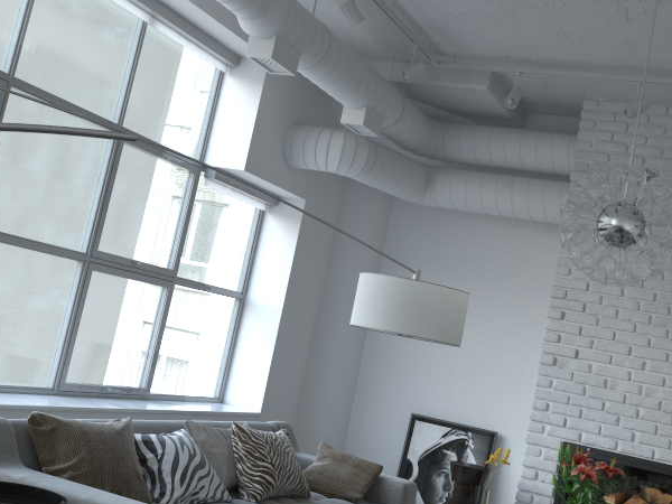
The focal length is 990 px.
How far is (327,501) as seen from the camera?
16.9ft

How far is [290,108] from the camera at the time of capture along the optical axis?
6955 mm

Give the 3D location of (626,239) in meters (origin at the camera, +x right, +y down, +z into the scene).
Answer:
(1.23, -0.05, 4.17)

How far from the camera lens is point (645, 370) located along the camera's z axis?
6.49 m

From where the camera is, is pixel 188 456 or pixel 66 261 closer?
pixel 188 456

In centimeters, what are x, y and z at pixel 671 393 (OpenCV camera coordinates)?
(217, 91, 639)

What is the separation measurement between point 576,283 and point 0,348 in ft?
60.7

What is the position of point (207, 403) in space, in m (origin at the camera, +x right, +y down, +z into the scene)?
(-0.89, 1.06, 7.09)

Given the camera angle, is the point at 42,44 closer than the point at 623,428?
No

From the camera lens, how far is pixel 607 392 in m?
6.55

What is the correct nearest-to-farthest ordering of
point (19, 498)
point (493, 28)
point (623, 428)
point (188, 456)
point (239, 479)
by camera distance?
point (19, 498) < point (188, 456) < point (239, 479) < point (493, 28) < point (623, 428)

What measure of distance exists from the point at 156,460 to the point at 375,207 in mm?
4002

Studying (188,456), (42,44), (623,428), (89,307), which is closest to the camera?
(188,456)

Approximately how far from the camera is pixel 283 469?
486 centimetres

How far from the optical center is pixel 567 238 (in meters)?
4.40

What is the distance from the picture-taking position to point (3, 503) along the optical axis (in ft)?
10.1

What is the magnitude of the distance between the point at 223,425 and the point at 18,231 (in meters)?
17.8

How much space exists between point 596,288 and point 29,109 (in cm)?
1808

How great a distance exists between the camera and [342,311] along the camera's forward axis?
25.7 feet

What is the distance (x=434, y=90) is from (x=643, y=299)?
2071 millimetres

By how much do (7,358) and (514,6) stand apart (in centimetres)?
1952

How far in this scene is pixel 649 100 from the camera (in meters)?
6.71

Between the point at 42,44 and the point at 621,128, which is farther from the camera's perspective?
the point at 42,44
